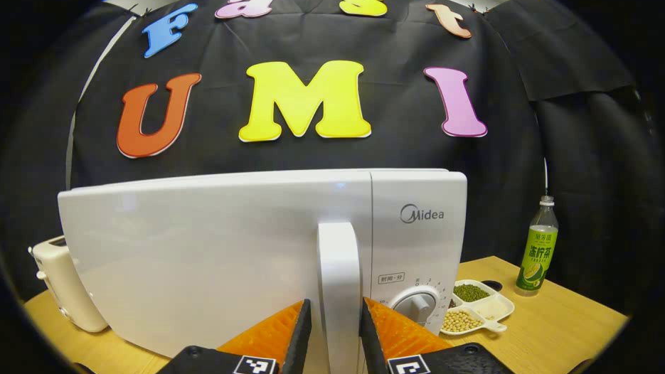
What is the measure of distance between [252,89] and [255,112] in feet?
0.284

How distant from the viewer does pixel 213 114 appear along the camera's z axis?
0.544m

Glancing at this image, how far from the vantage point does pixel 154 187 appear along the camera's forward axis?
0.397 feet

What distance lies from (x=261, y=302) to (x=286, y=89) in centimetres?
60.2

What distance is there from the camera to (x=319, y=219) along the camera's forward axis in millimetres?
129

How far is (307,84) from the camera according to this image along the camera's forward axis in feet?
1.918

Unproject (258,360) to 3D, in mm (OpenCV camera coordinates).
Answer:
(-29, 73, 58)

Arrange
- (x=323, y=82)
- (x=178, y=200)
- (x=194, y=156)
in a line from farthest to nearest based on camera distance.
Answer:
(x=323, y=82) > (x=194, y=156) > (x=178, y=200)

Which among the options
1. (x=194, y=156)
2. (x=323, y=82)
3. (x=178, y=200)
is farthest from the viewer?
(x=323, y=82)

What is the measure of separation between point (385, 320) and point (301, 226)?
77mm

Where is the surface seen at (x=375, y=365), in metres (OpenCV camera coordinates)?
(0.016, 0.078, 0.061)

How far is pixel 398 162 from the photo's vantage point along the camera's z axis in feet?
1.887

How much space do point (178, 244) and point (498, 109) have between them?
930mm

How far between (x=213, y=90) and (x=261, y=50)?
8.24 inches

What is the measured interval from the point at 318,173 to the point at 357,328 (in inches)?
4.17

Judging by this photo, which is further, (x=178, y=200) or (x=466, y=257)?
(x=466, y=257)

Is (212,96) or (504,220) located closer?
(212,96)

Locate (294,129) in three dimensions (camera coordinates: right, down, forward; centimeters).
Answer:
(-9.8, -17.0, 56.9)

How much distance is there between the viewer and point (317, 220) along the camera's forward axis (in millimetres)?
129

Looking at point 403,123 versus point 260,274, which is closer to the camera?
point 260,274

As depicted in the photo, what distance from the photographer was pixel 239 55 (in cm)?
55.8

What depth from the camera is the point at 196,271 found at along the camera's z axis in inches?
4.97

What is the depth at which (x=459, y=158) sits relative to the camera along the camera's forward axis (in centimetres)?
59.2
